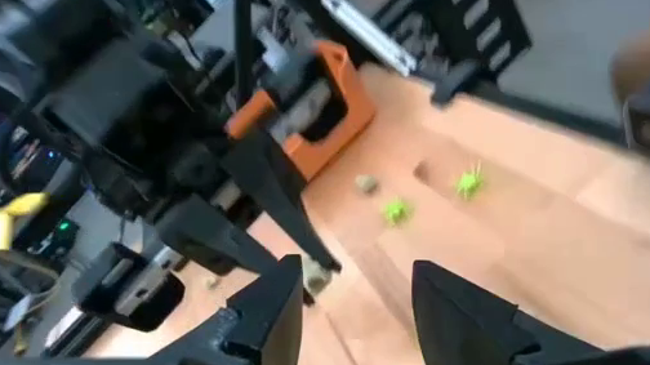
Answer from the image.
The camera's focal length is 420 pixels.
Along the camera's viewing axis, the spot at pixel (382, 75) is 55 centimetres out.
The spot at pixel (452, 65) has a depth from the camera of 65 centimetres.
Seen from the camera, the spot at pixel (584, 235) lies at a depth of 25 centimetres.
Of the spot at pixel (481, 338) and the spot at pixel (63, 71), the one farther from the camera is the spot at pixel (63, 71).
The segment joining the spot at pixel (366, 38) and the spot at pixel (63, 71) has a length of 39 centimetres.
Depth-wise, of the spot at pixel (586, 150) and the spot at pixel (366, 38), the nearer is the spot at pixel (586, 150).
